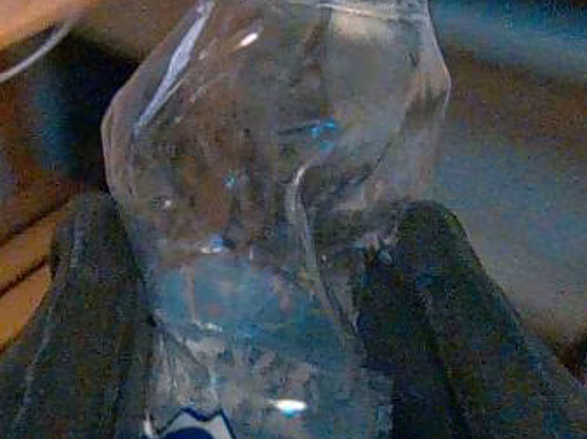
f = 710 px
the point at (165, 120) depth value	8 cm.
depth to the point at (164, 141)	8 cm.
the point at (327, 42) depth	8 cm.
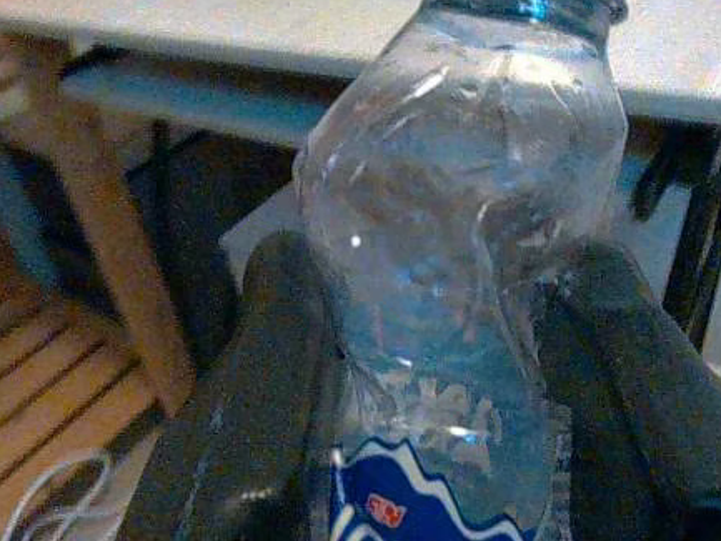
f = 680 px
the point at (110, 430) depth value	95 cm.
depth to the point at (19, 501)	89 cm.
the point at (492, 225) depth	8 cm.
